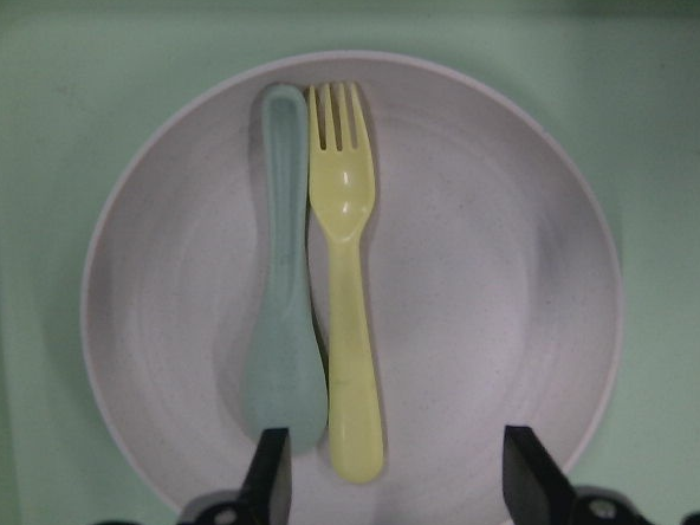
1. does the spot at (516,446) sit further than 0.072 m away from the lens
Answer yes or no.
Yes.
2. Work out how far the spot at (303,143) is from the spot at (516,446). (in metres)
0.126 m.
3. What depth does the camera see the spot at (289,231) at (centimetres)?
21.4 cm.
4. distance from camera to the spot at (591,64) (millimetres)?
215 mm.
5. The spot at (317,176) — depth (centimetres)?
20.8 cm.
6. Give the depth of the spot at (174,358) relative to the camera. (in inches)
8.9 in.
